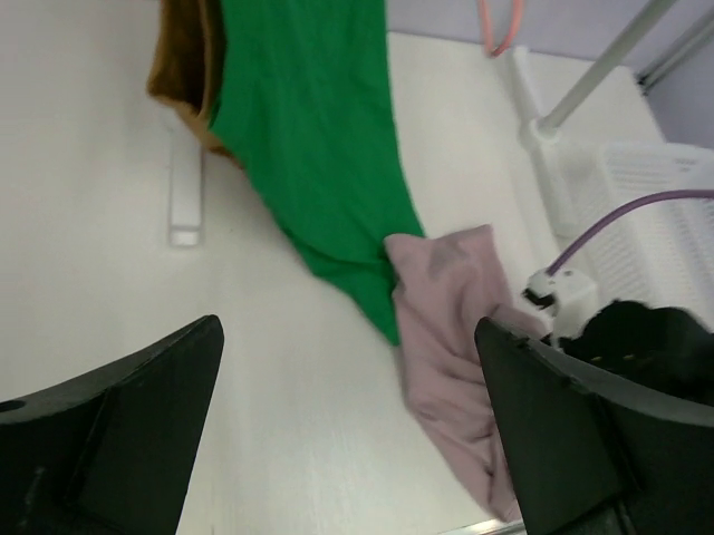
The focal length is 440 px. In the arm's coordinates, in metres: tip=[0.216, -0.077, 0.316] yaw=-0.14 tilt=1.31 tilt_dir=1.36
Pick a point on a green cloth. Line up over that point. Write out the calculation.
Green cloth: at (304, 108)
Where the gripper would land: (269, 419)
Gap right in the picture: about -0.005 m, ignoring height (the point only appears right of the landing spot because of the viewpoint)
Gap up in the picture: about 0.261 m
Picture right, in the arm's axes = (cos(yaw), sin(yaw)) = (cos(-0.14), sin(-0.14)) = (0.990, -0.140)
Picture up, in the arm's axes = (-sin(yaw), cos(yaw)) = (0.140, 0.990)
Move = gap right * picture right + gap up * picture up = -0.005 * (0.990, -0.140) + 0.261 * (0.140, 0.990) = (0.032, 0.259) m
New position = tip + move = (0.216, -0.077) + (0.032, 0.259) = (0.248, 0.182) m
Length of the move = sqrt(0.032^2 + 0.259^2) = 0.261 m
Lined up to begin with (within 0.02 m)? 0.261 >= 0.02, so no
